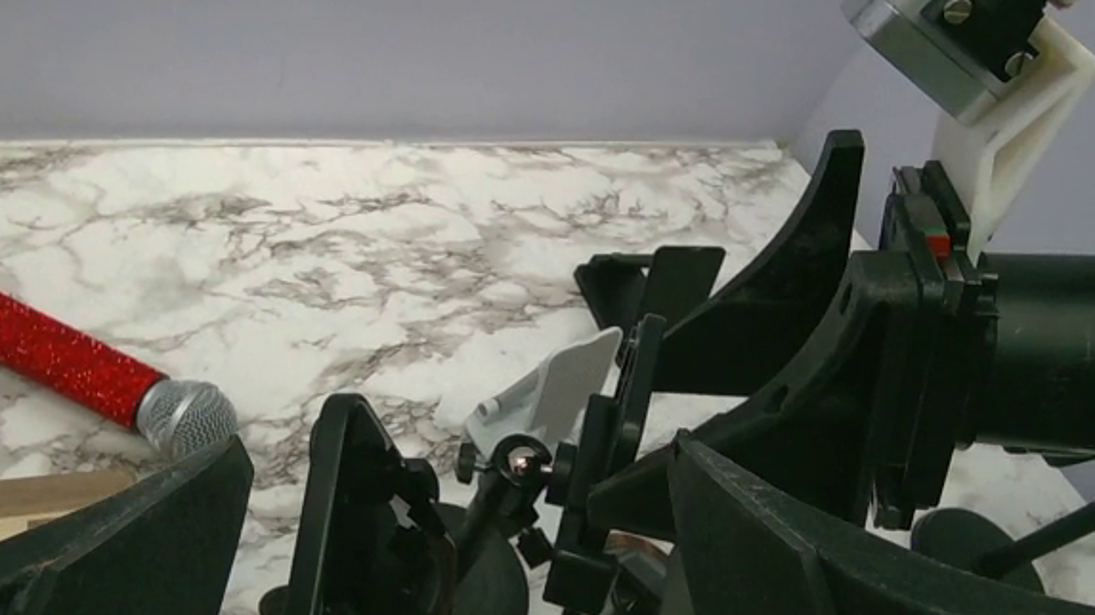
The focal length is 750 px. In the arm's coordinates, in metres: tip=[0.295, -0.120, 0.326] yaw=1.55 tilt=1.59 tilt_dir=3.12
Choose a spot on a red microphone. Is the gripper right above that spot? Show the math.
Red microphone: at (184, 415)
Going straight down, the gripper lands at: (383, 607)
Offset right in the image ≈ -0.094 m
Offset up in the image ≈ 0.175 m
Image right, in the arm's axes = (cos(yaw), sin(yaw)) = (cos(1.55), sin(1.55)) = (0.021, 1.000)
Image up, in the arm's axes = (-sin(yaw), cos(yaw)) = (-1.000, 0.021)
Move = offset right * image right + offset up * image up = -0.094 * (0.021, 1.000) + 0.175 * (-1.000, 0.021) = (-0.177, -0.090) m
Target = tip + move = (0.295, -0.120) + (-0.177, -0.090) = (0.118, -0.210) m
Length of the move = sqrt((-0.177)^2 + (-0.090)^2) = 0.199 m
Lined up (within 0.02 m)? 0.199 >= 0.02, so no
